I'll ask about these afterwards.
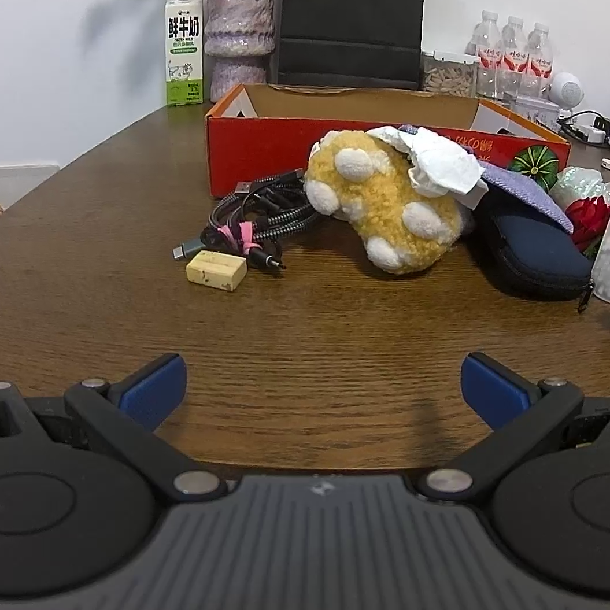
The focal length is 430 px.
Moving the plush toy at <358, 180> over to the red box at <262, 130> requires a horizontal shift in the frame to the left.
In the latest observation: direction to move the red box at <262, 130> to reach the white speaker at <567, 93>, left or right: right
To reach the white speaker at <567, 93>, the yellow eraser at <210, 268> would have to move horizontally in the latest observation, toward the right.
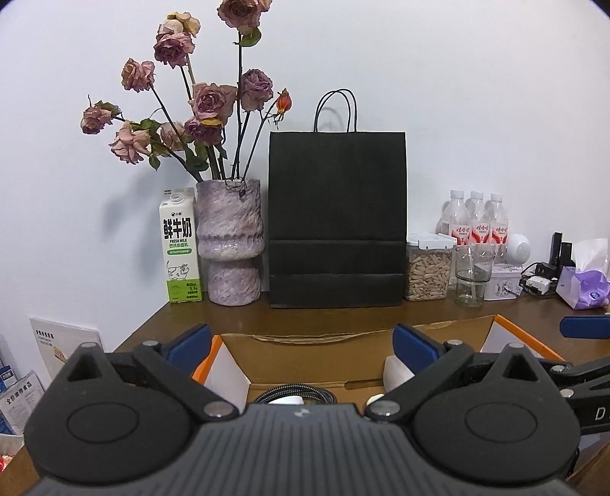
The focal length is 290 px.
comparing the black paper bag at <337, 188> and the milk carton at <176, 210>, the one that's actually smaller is the milk carton.
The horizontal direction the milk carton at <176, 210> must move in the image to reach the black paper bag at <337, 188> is right.
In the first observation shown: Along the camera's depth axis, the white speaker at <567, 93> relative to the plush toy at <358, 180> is farther.
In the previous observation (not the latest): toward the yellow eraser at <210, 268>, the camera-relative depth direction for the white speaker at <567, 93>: closer
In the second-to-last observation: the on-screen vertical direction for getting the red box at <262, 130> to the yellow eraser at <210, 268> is down
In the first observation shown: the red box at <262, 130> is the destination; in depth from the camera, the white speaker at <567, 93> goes closer
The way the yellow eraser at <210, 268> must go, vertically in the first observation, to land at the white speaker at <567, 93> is up.
